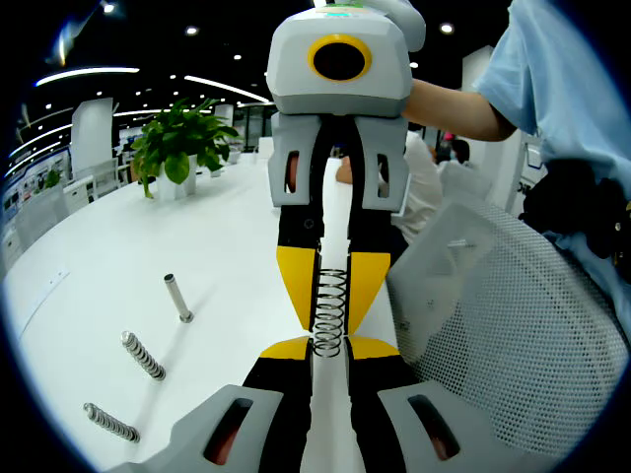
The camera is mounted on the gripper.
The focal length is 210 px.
The bare pin near [178, 299] from the surface at [280, 122], distance?
A. 0.187 meters
B. 0.619 meters
C. 0.340 meters
A. 0.187 meters
I want to know how far the bare pin near [178, 299] is from the camera.
A. 0.168 meters
B. 0.310 meters
C. 0.091 meters
A. 0.168 meters
farther from camera: the surface at [463, 366] or the surface at [190, 200]?
A. the surface at [463, 366]
B. the surface at [190, 200]
B. the surface at [190, 200]
So how far away from us is the surface at [483, 204] in this picture?
A. 0.190 meters
B. 1.517 meters
C. 0.380 meters
D. 0.759 meters
A. 0.190 meters
camera to the surface at [280, 122] distance pls
A. 0.079 meters
B. 0.239 meters
C. 0.114 meters
D. 0.165 meters
C. 0.114 meters
the camera and the surface at [457, 238] more than 0.085 meters apart?
A. No
B. Yes
B. Yes
